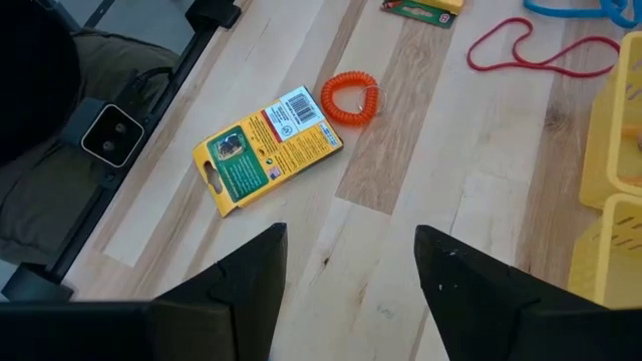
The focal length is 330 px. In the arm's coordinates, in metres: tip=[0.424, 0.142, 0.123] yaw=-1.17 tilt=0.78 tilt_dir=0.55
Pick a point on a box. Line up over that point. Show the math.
Box: pixel (282, 139)
Going straight down, the gripper lands at: (363, 281)
Error right in the picture ≈ -0.061 m
Error up in the picture ≈ 0.110 m
Picture right, in the arm's axes = (cos(yaw), sin(yaw)) = (cos(-1.17), sin(-1.17)) = (0.390, -0.921)
Picture up, in the arm's axes = (-sin(yaw), cos(yaw)) = (0.921, 0.390)
Move = error right × picture right + error up × picture up = -0.061 × (0.390, -0.921) + 0.110 × (0.921, 0.390) = (0.078, 0.099) m
Goal = tip + move = (0.424, 0.142) + (0.078, 0.099) = (0.502, 0.241) m
Distance to move = √(0.078² + 0.099²) = 0.126 m
Lined up to begin with (within 0.02 m)? 0.126 ≥ 0.02, so no
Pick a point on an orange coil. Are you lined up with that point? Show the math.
Orange coil: pixel (353, 78)
Going straight down, the gripper lands at: (363, 281)
Error right in the picture ≈ -0.001 m
Error up in the picture ≈ 0.171 m
Picture right, in the arm's axes = (cos(yaw), sin(yaw)) = (cos(-1.17), sin(-1.17)) = (0.390, -0.921)
Picture up, in the arm's axes = (-sin(yaw), cos(yaw)) = (0.921, 0.390)
Move = error right × picture right + error up × picture up = -0.001 × (0.390, -0.921) + 0.171 × (0.921, 0.390) = (0.157, 0.068) m
Goal = tip + move = (0.424, 0.142) + (0.157, 0.068) = (0.581, 0.210) m
Distance to move = √(0.157² + 0.068²) = 0.171 m
Lined up (within 0.02 m)? 0.171 ≥ 0.02, so no
